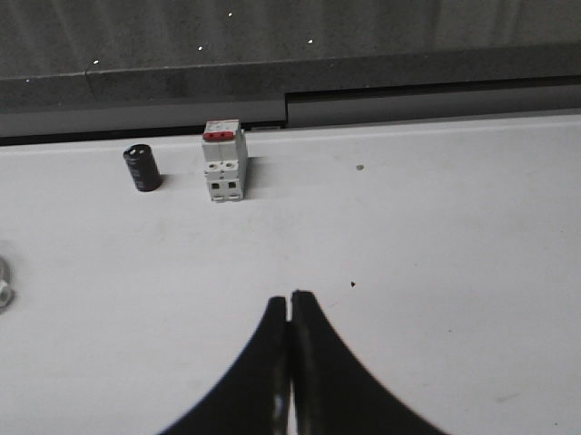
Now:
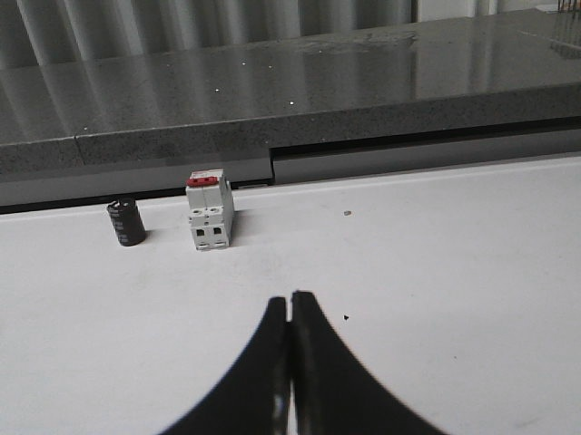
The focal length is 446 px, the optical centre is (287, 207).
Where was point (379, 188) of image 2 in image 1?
[394, 138]
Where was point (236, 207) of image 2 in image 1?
[249, 154]
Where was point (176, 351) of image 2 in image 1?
[197, 307]
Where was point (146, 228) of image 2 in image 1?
[161, 173]
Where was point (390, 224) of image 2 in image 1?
[402, 183]
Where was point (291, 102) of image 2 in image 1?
[310, 41]
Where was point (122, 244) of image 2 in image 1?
[138, 189]
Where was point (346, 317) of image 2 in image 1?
[353, 284]
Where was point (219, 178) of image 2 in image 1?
[234, 132]
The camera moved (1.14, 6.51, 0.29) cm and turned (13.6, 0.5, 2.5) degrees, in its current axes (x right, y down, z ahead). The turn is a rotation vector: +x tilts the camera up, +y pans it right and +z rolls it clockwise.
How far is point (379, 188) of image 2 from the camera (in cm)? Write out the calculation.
Same point in image 1: (394, 138)
Lens distortion: small
With the camera's turn undone = (394, 138) rotated by (-13.6, -0.5, -2.5) degrees = (388, 240)
Parallax in y = 240 - 188 = 52 px
Pixels from centre = 240 - 207 = 33 px
Depth = (focal length · move down - pixels from centre · move ahead) / parallax = (446 · 6.51 - 33 · 0.29) / 52 = (2903.46 - 9.57) / 52 = 2893.89 / 52 = 55.7 cm
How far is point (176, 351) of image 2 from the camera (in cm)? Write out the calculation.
Same point in image 1: (197, 307)
Lens distortion: small
With the camera's turn undone = (197, 307) rotated by (-13.6, -0.5, -2.5) degrees = (192, 432)
Parallax in y = 432 - 351 = 81 px
Pixels from centre = 432 - 207 = 225 px
Depth = (focal length · move down - pixels from centre · move ahead) / parallax = (446 · 6.51 - 225 · 0.29) / 81 = (2903.46 - 65.25) / 81 = 2838.21 / 81 = 35.0 cm
